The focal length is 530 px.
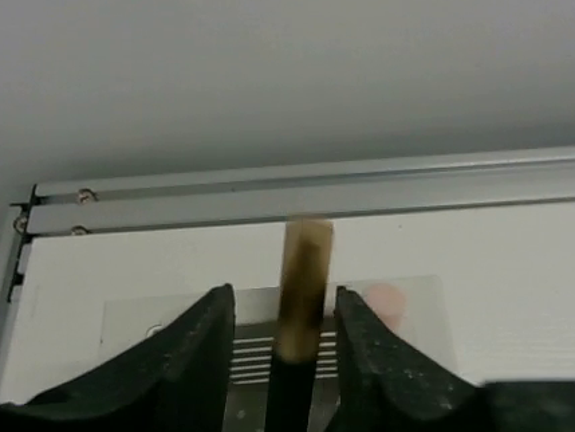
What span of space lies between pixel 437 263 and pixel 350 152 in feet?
0.369

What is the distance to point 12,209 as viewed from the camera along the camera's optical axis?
0.402 m

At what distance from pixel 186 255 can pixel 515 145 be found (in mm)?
242

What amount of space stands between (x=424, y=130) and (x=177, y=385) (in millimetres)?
306

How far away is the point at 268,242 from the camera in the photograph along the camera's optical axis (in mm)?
322

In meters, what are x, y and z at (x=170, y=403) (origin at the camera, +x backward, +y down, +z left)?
(-0.086, 0.031, 0.019)

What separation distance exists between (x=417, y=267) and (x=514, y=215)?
0.070 meters

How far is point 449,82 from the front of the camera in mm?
325

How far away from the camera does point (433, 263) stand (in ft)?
0.999

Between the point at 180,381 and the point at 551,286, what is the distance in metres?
0.260

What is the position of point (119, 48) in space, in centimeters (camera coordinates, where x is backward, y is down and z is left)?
(-30.5, -9.5, 9.5)

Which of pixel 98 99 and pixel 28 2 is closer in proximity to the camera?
pixel 28 2

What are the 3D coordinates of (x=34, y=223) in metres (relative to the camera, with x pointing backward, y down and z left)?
(-0.362, 0.005, 0.172)

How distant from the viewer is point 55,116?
350 millimetres

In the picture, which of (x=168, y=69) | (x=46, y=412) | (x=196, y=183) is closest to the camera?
(x=46, y=412)

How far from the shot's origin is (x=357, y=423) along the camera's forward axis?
0.291ft

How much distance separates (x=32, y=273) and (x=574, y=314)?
0.319m

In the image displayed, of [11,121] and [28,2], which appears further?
[11,121]

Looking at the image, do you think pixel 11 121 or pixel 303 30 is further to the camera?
pixel 11 121

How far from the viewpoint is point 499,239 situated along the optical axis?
308 mm

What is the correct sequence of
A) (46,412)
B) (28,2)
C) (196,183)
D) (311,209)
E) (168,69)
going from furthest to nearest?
(196,183) > (311,209) > (168,69) > (28,2) > (46,412)

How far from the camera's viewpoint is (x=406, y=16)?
11.29 inches

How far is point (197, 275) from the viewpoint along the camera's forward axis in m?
0.315
